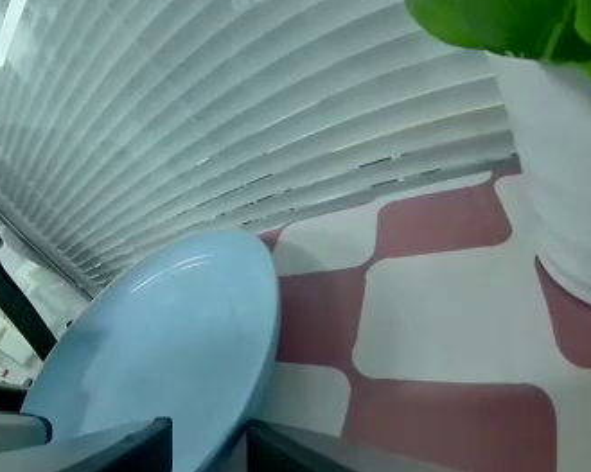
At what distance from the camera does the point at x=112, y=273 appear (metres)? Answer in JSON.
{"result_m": 0.493}
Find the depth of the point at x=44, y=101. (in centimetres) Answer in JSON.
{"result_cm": 24.8}
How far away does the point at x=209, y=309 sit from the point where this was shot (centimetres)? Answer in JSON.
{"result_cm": 16.5}
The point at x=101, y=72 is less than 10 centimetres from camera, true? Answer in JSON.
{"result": false}
